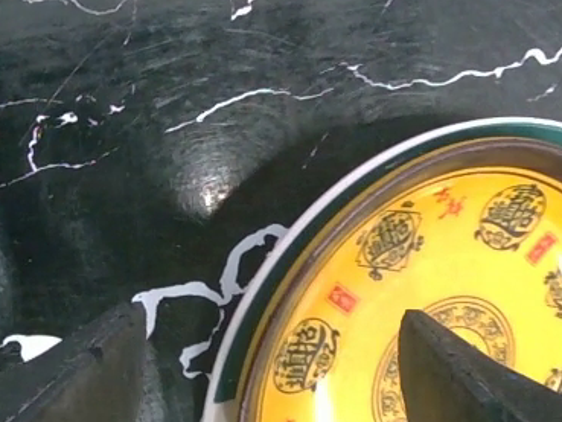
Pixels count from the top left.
1. Could you tell me how far apart the point at (351, 197) and the point at (466, 279) really are, in inches? Return JSON.
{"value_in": 2.2}
2. Could you estimate how much farther the point at (466, 279) is from the camera than the point at (351, 197), in inches? Return JSON.
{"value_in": 1.2}
3. How far is the point at (134, 122) from the point at (335, 238), in inches? Return JSON.
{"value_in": 2.7}
4. What's the camera's distance to the point at (134, 221), in inches? Return JSON.
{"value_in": 7.7}
5. Let me know the depth of the point at (137, 90). Answer in inches. Return JSON.
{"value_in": 7.5}
6. I need to know: is the point at (134, 122) over 20 inches from the camera? Return JSON.
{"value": false}
7. does the point at (495, 337) sit further than 20 inches away from the lens
Return JSON.
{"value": false}
8. Camera-to-point at (335, 238) range, in inches? Return JSON.
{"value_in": 6.7}
